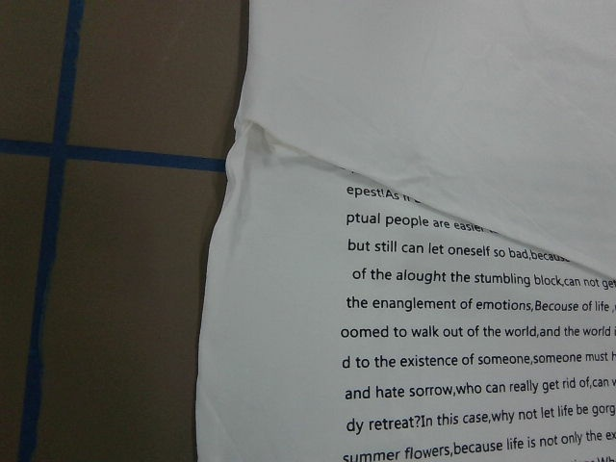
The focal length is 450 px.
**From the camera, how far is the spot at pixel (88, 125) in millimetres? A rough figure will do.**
318 millimeters.

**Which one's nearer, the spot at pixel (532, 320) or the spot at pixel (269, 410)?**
The spot at pixel (269, 410).

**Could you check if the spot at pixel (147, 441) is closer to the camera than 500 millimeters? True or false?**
True.

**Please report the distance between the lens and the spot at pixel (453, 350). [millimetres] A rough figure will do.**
365 millimeters.

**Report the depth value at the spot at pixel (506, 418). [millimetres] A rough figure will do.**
367 millimeters.

